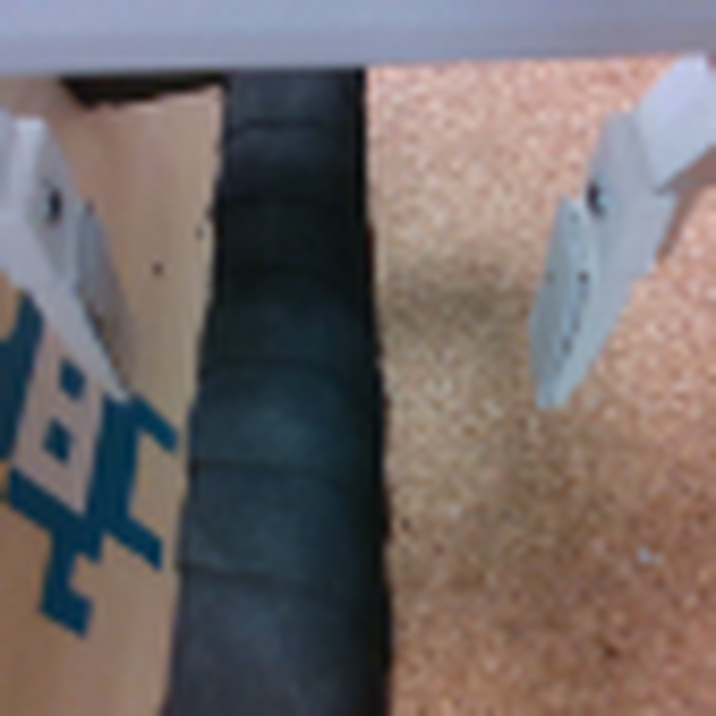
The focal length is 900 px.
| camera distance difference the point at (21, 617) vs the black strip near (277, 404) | 0.038 m |
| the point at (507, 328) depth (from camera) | 0.309 m |
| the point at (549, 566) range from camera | 0.259 m |
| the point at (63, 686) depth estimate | 0.180 m |
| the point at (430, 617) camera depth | 0.262 m |
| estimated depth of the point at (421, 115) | 0.377 m |
